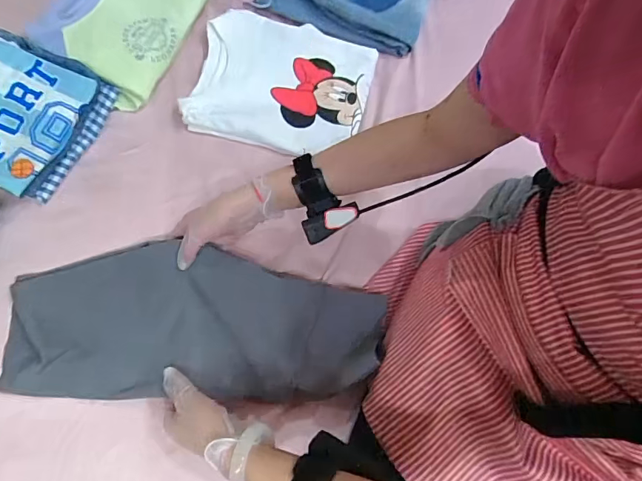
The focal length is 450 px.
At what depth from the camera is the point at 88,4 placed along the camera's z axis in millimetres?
629

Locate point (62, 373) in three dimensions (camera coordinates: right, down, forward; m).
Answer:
(-0.305, 0.157, 0.512)

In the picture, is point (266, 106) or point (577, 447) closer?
point (577, 447)

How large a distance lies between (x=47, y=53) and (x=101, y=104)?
0.11m

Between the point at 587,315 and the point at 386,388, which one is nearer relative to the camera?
the point at 587,315

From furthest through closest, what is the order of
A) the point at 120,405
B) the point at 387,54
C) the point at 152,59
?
the point at 387,54
the point at 152,59
the point at 120,405

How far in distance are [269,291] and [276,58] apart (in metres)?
0.36

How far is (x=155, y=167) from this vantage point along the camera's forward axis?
0.63m

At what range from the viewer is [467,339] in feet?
1.60

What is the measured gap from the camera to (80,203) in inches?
23.30

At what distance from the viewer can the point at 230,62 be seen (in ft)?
2.19

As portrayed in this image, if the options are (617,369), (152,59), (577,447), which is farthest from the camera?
(152,59)

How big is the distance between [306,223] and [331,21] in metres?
0.37

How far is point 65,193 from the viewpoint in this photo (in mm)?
588

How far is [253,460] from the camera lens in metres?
0.40

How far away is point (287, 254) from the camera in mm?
605

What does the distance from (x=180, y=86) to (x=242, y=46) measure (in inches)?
4.42

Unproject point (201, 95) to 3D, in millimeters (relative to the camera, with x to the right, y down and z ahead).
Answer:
(-176, -212, 645)

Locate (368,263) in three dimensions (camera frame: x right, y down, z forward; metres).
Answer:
(0.065, 0.032, 0.628)

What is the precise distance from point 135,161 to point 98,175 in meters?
0.06

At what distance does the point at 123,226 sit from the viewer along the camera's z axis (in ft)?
1.97

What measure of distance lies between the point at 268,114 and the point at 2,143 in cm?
35.1

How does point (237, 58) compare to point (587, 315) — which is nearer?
point (587, 315)
